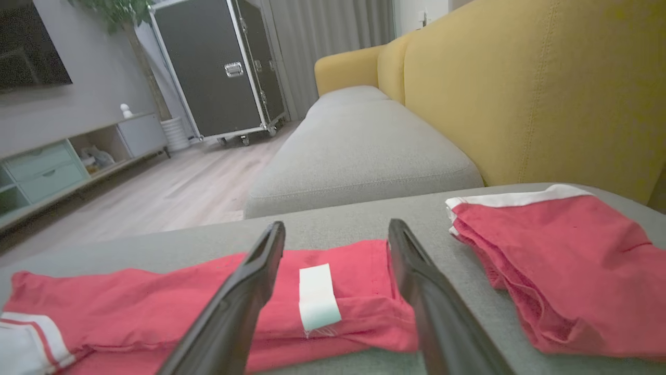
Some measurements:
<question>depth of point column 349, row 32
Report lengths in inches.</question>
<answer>The camera is 120.8 in from point column 349, row 32.</answer>
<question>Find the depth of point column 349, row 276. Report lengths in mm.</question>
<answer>227 mm from the camera.</answer>
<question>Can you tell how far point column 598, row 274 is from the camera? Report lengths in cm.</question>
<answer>Roughly 16.4 cm.</answer>
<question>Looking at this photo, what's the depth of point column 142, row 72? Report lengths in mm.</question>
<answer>Looks like 2721 mm.</answer>
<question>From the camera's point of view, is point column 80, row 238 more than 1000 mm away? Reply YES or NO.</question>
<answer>YES</answer>
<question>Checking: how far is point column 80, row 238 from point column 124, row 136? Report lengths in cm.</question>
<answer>My estimate is 128.0 cm.</answer>
